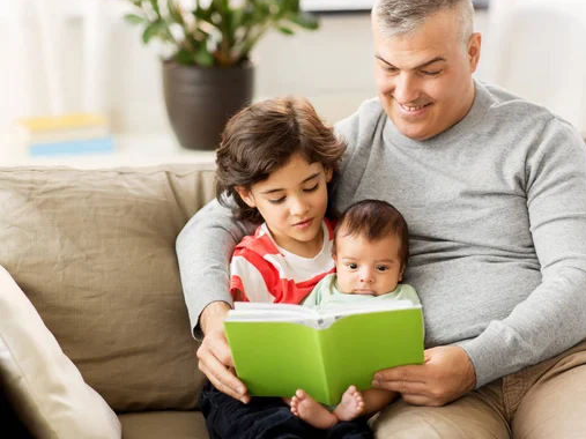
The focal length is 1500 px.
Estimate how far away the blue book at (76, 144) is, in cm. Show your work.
Edge pixels: (28, 152), (114, 143)
Real size ≈ 17.4 cm
Size in pixels = √((114 - 28)² + (152 - 143)²) = 86 px
Distance = focal length × real size / size in pixels = 1500 × 17.4 / 86 = 303.5 cm
